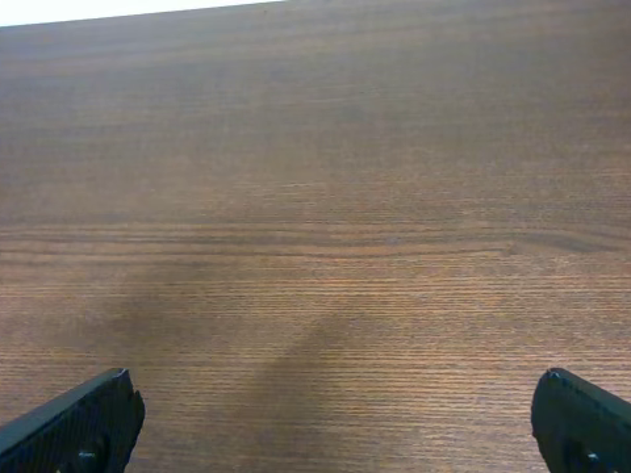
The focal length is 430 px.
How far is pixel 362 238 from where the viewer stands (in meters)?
0.277

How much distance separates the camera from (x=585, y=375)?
20.3cm

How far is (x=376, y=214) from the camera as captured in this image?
0.949 ft

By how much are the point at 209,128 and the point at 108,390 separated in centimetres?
32.5

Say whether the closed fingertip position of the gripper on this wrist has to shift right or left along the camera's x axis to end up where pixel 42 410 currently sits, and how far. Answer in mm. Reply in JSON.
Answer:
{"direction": "left", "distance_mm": 50}

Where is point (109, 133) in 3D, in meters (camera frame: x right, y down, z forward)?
(-0.187, -0.094, 0.396)

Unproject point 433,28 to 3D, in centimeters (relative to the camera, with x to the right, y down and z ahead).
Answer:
(12.7, -22.5, 45.3)

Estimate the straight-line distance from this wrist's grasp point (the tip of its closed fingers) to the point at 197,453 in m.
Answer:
0.144

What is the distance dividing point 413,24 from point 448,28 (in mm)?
39

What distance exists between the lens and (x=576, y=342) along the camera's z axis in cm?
21.4

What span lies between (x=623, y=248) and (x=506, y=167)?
3.66 inches

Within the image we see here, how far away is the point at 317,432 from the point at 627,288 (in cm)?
18.7

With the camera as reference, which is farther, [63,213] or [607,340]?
[63,213]

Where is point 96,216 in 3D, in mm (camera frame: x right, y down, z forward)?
(-163, -15, 324)

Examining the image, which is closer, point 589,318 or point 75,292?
point 589,318

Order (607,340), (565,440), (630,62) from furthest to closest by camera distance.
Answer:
(630,62)
(607,340)
(565,440)

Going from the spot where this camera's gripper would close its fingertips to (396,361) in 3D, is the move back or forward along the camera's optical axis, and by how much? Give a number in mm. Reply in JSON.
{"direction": "forward", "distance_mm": 126}

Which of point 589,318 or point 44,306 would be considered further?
point 44,306

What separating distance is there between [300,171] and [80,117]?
243mm

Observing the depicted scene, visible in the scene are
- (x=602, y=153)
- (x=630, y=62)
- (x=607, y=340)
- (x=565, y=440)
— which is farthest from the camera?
(x=630, y=62)

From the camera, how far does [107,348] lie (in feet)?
0.819

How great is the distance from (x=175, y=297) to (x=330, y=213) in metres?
0.114

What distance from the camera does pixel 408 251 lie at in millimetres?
266

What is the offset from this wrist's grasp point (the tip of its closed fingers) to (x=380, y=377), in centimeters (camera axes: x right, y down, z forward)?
(2.9, 3.8, 12.2)

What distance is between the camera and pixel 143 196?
1.089 feet

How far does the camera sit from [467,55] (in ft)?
1.342

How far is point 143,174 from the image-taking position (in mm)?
350
